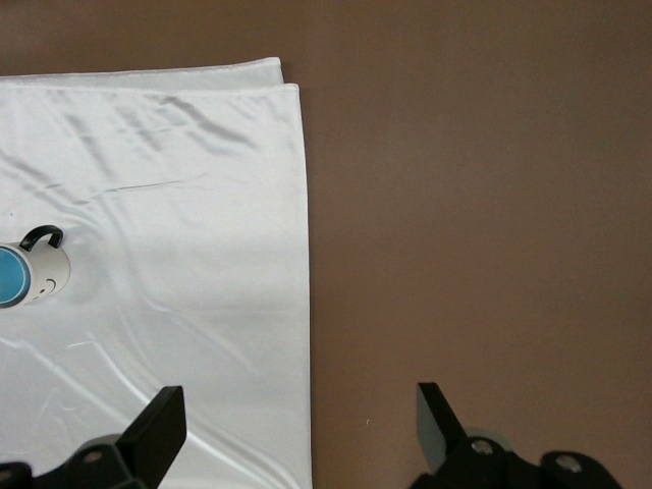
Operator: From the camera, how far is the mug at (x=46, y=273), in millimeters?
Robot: 573 mm
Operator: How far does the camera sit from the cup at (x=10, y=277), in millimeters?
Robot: 524 mm
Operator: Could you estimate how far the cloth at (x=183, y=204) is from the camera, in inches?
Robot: 23.7 in
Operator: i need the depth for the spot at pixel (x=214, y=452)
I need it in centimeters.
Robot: 64.6 cm
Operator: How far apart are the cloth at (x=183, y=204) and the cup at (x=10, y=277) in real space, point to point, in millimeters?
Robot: 244 mm
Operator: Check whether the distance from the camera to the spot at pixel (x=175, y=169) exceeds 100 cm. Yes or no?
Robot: No
